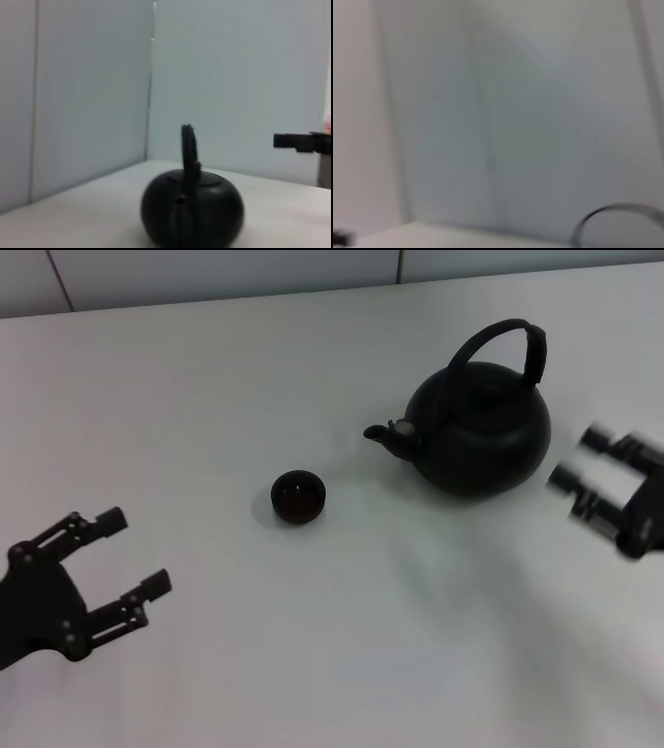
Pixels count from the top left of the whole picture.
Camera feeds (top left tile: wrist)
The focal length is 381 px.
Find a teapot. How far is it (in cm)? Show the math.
Location: (193, 212)
Edges: (157, 176), (242, 224)
Span in pixels = sqrt((242 - 157)^2 + (224 - 176)^2) = 98 px
Actual span: about 11.3 cm
Distance = focal length * actual span / span in pixels = 381 * 11.3 / 98 = 43.9 cm
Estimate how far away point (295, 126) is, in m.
0.807
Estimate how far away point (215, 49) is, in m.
0.873
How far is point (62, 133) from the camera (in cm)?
67.4
